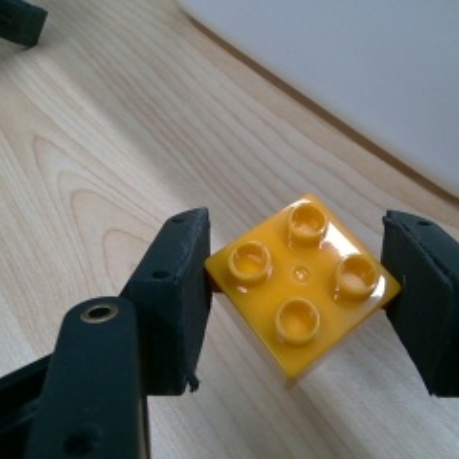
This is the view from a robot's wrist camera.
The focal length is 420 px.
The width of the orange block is 3 centimetres.
